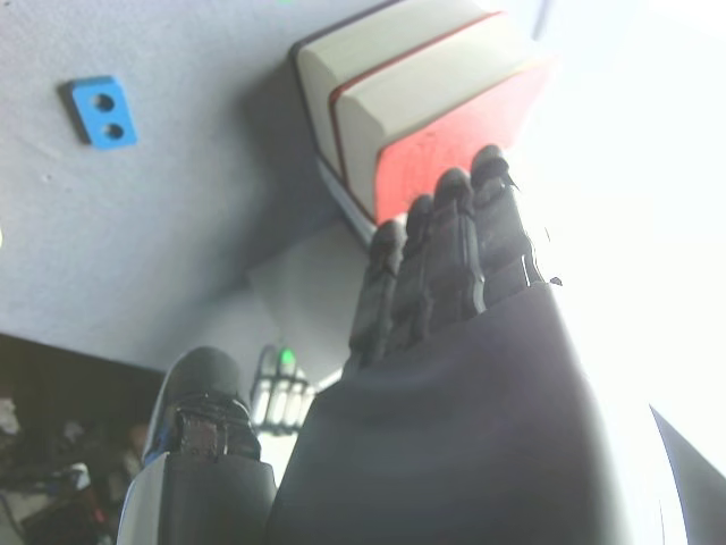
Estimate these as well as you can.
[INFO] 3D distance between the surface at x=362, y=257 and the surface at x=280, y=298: 84 mm.
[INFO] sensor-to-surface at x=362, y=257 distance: 353 mm.
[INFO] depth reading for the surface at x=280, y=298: 341 mm.
